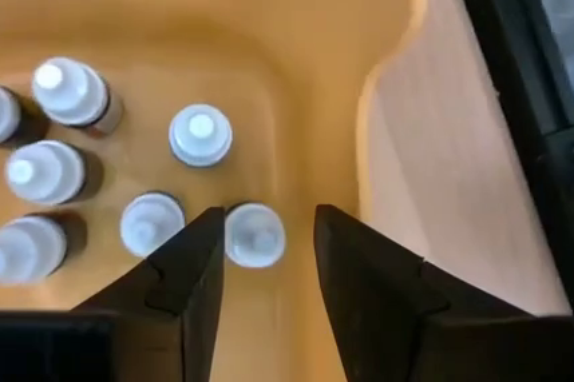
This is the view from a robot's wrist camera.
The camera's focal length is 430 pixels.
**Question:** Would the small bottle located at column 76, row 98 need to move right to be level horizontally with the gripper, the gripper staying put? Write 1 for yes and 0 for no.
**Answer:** 1

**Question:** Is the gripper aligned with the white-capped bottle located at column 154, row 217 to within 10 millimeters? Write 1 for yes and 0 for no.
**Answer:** 0

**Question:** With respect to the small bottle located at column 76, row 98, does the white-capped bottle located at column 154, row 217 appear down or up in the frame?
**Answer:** down

